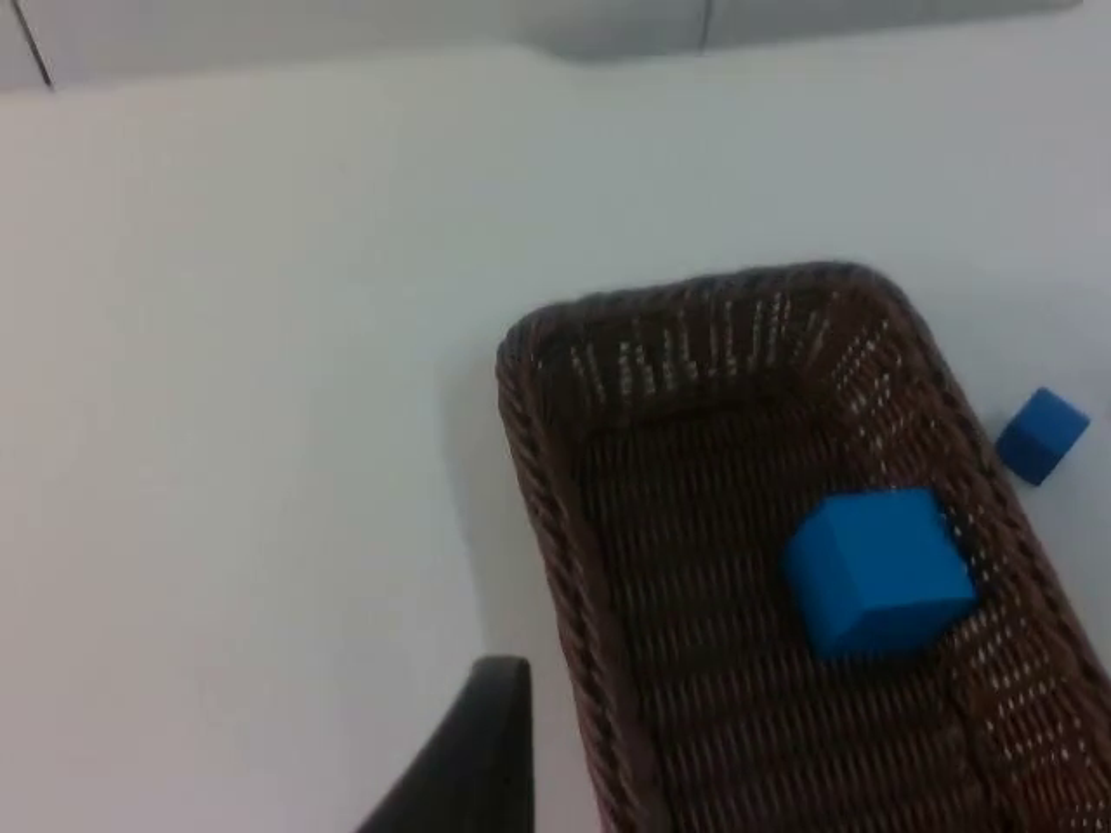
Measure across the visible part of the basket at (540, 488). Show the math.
Physical size ≈ 19.2 cm
Opposite edges: (559, 634), (1026, 520)
Size in the image = sqrt((1026 - 559)^2 + (634 - 520)^2) = 481 px
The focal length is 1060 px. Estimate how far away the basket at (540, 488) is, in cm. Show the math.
Depth = focal length * physical size / size in the image = 1060 * 19.2 / 481 = 42.3 cm
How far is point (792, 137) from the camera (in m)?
0.643
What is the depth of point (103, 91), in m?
0.616
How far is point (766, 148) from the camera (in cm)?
63.6
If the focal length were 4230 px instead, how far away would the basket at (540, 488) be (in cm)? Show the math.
Depth = focal length * physical size / size in the image = 4230 * 19.2 / 481 = 168.8 cm
